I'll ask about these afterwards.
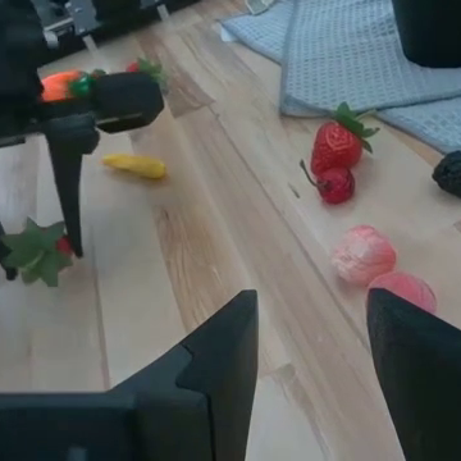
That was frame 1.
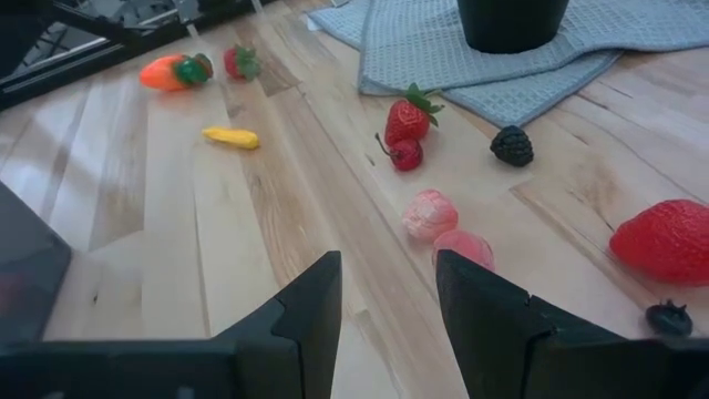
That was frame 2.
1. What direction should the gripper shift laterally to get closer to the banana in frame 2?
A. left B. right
A
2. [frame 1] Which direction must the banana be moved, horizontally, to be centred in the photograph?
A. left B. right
B
